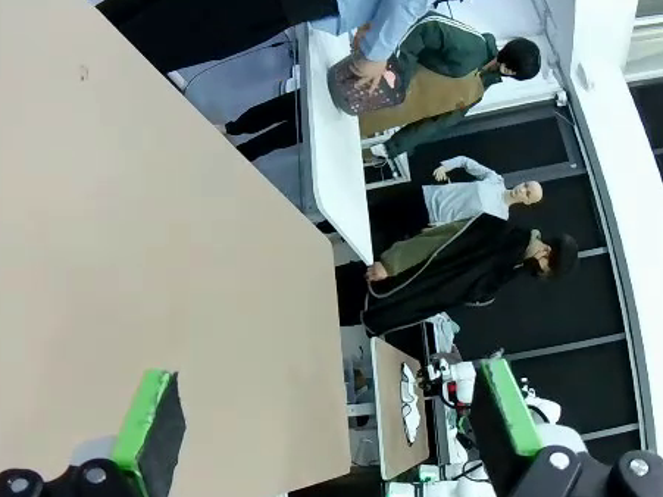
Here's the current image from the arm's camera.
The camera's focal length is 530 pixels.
| depth reading for the surface at (x=400, y=194) | 3.5 metres. |
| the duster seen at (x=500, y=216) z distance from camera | Duster not found. |
